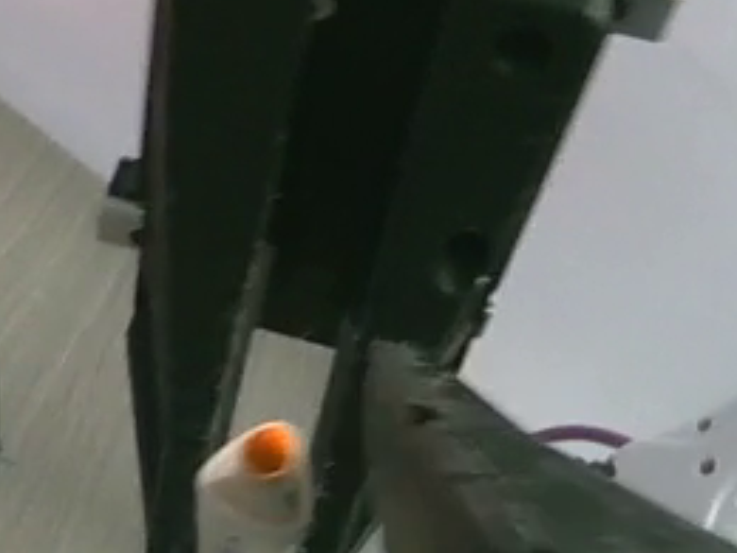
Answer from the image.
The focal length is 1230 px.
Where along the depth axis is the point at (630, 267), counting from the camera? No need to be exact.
29 in
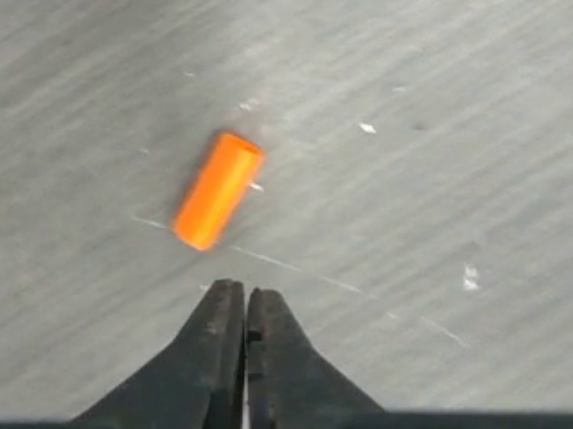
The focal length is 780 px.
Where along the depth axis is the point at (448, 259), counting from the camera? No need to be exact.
9 in
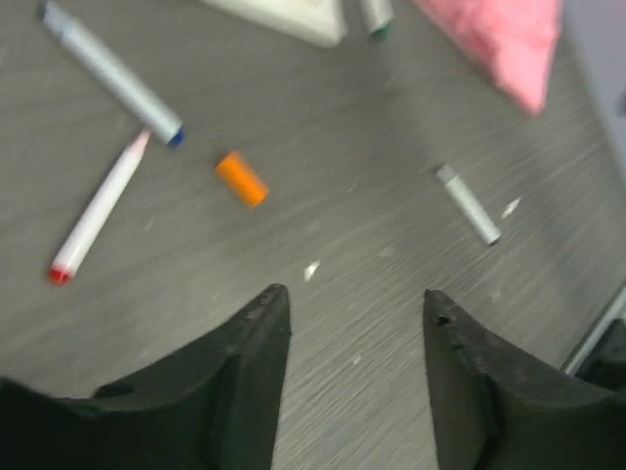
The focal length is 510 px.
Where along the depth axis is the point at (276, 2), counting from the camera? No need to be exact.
13 in
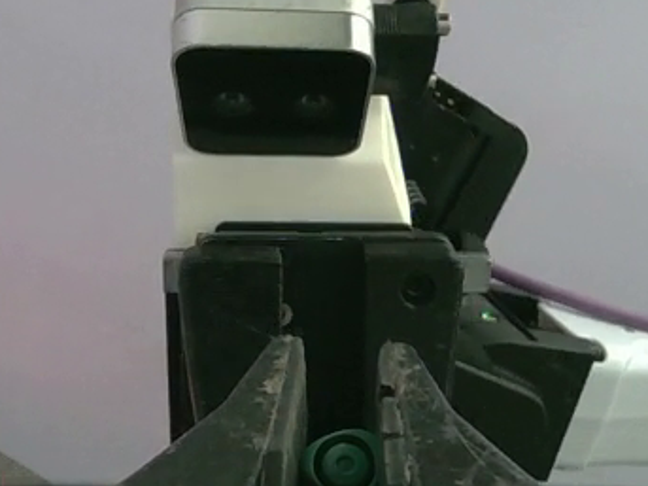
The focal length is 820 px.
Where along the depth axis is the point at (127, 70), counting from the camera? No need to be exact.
26 in
